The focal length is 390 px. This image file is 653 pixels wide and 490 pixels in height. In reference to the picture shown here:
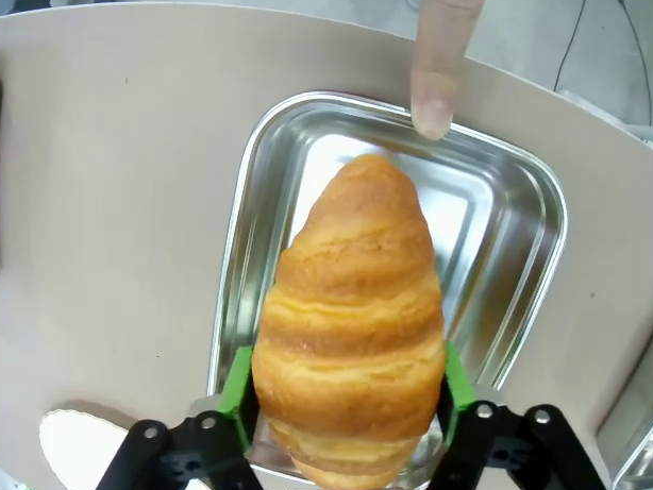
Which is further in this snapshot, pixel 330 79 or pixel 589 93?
pixel 589 93

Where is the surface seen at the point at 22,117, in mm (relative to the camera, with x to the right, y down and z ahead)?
(-209, -90, 195)

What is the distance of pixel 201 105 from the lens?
184 millimetres

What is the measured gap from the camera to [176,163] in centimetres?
19.5

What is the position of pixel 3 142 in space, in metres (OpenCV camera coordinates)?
(-0.236, -0.077, 0.202)

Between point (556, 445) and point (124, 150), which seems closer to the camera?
point (556, 445)

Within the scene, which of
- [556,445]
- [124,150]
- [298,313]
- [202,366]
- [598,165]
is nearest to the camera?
[556,445]

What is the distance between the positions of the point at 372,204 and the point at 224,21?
0.456 feet

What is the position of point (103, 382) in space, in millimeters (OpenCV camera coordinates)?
(-174, 106, 250)

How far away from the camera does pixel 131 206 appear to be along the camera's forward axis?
20.5 centimetres

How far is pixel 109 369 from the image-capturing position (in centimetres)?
24.6

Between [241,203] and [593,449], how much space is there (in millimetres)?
318

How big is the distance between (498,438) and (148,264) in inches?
8.04

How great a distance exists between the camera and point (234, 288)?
0.518 feet

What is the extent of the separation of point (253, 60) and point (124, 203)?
0.364ft

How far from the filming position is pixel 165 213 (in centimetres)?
20.4

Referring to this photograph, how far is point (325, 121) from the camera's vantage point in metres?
0.176

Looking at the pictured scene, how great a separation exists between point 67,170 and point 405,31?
980 mm

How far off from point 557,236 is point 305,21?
151 millimetres

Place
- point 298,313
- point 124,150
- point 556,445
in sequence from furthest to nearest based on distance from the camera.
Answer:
1. point 124,150
2. point 298,313
3. point 556,445

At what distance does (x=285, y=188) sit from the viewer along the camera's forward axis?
0.607 ft

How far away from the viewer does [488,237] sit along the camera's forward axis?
0.185 m
